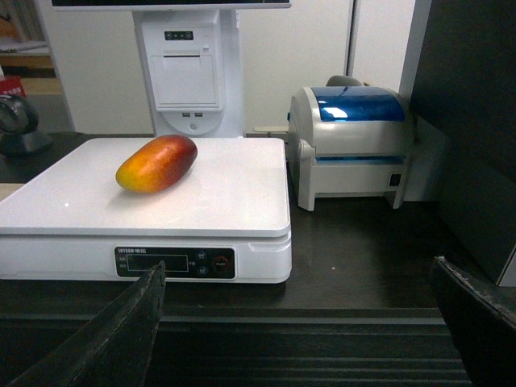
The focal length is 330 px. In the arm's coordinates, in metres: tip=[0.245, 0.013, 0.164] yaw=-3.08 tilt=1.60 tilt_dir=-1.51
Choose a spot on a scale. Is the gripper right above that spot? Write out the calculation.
Scale: at (146, 205)
Where the gripper would land: below the image
Gap right in the image ~ -0.152 m
Gap up in the image ~ 0.252 m
Image right, in the arm's axes = (cos(yaw), sin(yaw)) = (cos(-3.08), sin(-3.08)) = (-0.998, -0.062)
Image up, in the arm's axes = (-sin(yaw), cos(yaw)) = (0.062, -0.998)
Move = gap right * image right + gap up * image up = -0.152 * (-0.998, -0.062) + 0.252 * (0.062, -0.998) = (0.167, -0.242) m
Target = tip + move = (0.245, 0.013) + (0.167, -0.242) = (0.412, -0.229) m
Length of the move = sqrt(0.167**2 + (-0.242)**2) = 0.294 m
Lined up (within 0.02 m)? 0.294 >= 0.02, so no
